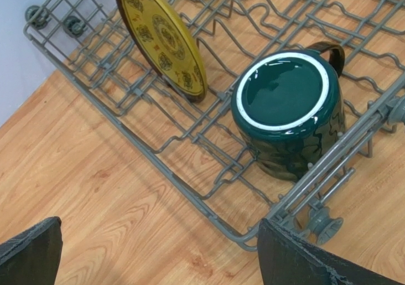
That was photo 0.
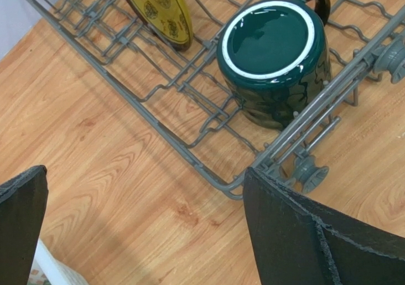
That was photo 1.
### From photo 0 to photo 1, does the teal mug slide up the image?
yes

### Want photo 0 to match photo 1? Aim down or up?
down

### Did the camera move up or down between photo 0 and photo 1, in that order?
down

